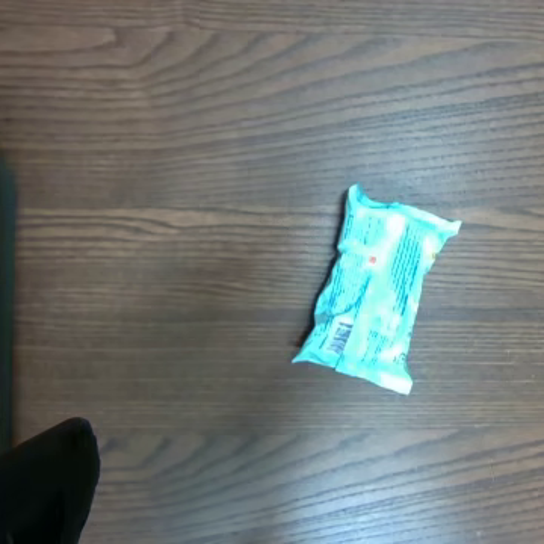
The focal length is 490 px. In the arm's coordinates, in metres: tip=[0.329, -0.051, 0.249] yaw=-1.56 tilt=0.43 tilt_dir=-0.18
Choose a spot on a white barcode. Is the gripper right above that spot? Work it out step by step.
White barcode: pixel (342, 331)
Spot straight below the gripper: (313, 311)
Offset right in the picture ≈ 0.019 m
Offset up in the picture ≈ -0.012 m
Picture right, in the arm's axes = (cos(yaw), sin(yaw)) = (cos(-1.56), sin(-1.56)) = (0.011, -1.000)
Picture up, in the arm's axes = (-sin(yaw), cos(yaw)) = (1.000, 0.011)
Move = offset right * picture right + offset up * picture up = 0.019 * (0.011, -1.000) + (-0.012) * (1.000, 0.011) = (-0.012, -0.019) m
Target = tip + move = (0.329, -0.051) + (-0.012, -0.019) = (0.317, -0.070) m
Length of the move = sqrt((-0.012)^2 + (-0.019)^2) = 0.022 m
Lined up (within 0.02 m)? 0.022 >= 0.02, so no
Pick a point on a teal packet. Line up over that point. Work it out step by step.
Teal packet: pixel (393, 239)
Spot straight below the gripper: (313, 311)
Offset right in the picture ≈ 0.053 m
Offset up in the picture ≈ 0.049 m
Picture right, in the arm's axes = (cos(yaw), sin(yaw)) = (cos(-1.56), sin(-1.56)) = (0.011, -1.000)
Picture up, in the arm's axes = (-sin(yaw), cos(yaw)) = (1.000, 0.011)
Move = offset right * picture right + offset up * picture up = 0.053 * (0.011, -1.000) + 0.049 * (1.000, 0.011) = (0.050, -0.052) m
Target = tip + move = (0.329, -0.051) + (0.050, -0.052) = (0.379, -0.103) m
Length of the move = sqrt(0.050^2 + (-0.052)^2) = 0.072 m
Lined up to begin with (within 0.02 m)? 0.072 >= 0.02, so no
